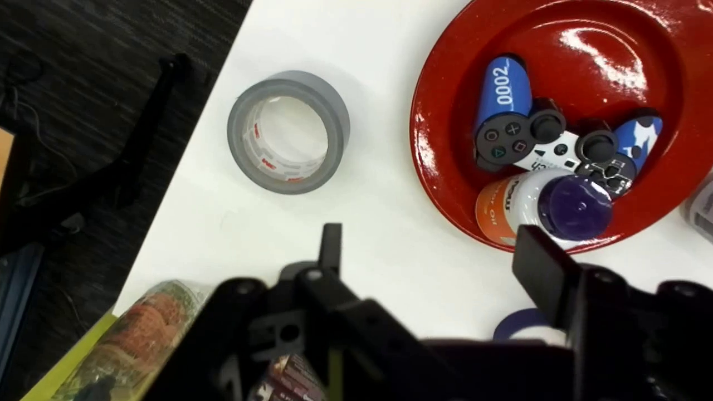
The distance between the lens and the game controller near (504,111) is 32.0 cm.
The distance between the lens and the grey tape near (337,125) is 34.4 cm.
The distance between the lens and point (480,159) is 34.7 cm.
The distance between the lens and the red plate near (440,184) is 38.4 cm.
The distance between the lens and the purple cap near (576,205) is 27.4 cm.
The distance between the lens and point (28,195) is 130.4 cm.
